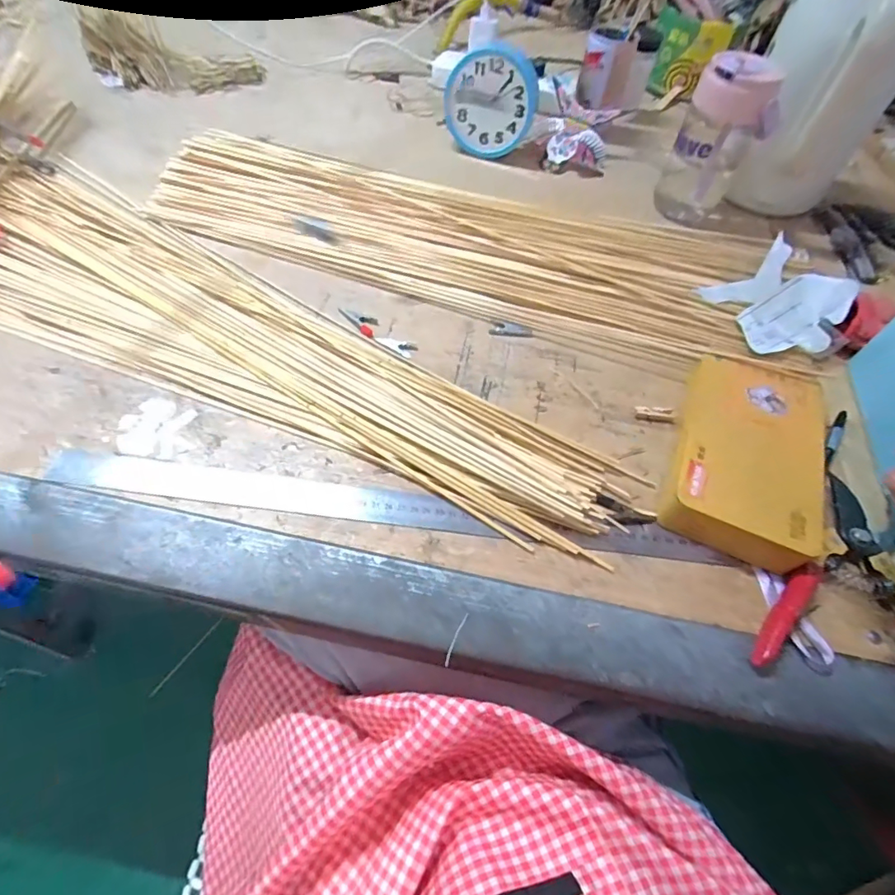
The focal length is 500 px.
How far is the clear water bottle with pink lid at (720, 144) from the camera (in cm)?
59.0
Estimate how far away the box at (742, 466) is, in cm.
41.7
